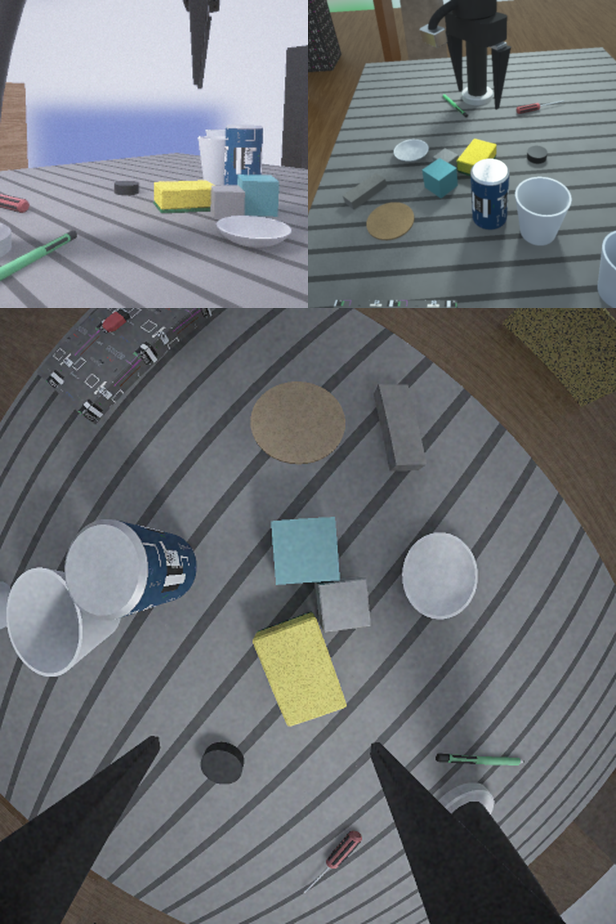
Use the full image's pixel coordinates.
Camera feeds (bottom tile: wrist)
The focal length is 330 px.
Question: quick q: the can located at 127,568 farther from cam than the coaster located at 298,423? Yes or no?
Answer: no

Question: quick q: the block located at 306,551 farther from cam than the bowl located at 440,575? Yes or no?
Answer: no

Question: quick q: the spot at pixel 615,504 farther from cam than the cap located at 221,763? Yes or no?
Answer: yes

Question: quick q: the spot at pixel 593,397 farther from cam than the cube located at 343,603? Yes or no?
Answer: yes

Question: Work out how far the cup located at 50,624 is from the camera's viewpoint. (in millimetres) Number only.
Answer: 260

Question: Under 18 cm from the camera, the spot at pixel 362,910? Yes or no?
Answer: no

